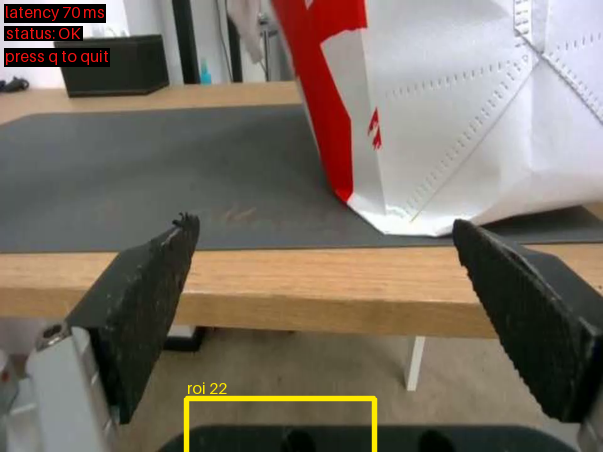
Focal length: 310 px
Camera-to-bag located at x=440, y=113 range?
0.24 meters.
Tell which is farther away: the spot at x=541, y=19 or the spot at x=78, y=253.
The spot at x=78, y=253.
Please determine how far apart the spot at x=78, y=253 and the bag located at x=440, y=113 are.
0.31 meters.
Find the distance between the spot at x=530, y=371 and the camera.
0.09 meters.
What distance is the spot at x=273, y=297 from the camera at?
0.22 meters.
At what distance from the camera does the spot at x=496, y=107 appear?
0.23 meters.
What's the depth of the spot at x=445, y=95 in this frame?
0.23 meters.
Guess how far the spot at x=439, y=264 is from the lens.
0.24 meters.
